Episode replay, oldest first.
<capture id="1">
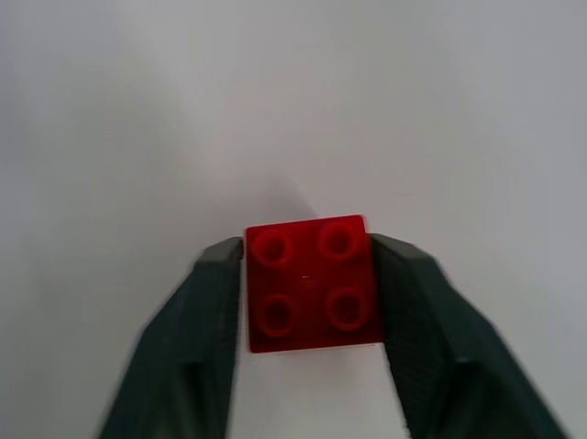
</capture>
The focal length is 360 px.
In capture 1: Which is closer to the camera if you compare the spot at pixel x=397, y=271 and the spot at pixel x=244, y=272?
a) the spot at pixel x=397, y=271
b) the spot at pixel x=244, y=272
a
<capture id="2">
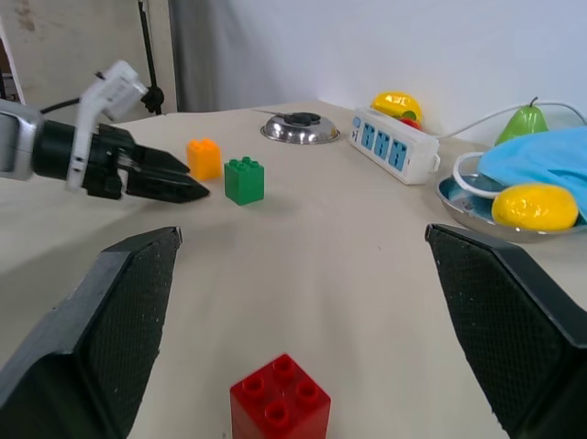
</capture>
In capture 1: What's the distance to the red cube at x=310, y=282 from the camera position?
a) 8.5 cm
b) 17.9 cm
a
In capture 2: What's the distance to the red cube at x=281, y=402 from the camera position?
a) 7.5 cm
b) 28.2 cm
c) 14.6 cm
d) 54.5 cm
c
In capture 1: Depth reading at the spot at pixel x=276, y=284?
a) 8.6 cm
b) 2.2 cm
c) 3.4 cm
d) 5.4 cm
a
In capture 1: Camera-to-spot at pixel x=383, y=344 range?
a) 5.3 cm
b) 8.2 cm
b
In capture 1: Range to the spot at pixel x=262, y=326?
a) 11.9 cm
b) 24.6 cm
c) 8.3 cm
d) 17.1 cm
c
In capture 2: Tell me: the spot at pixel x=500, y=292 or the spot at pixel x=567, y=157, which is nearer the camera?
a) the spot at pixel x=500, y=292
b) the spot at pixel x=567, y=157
a
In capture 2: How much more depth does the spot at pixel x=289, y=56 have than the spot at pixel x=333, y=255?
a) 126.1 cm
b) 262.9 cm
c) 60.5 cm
c
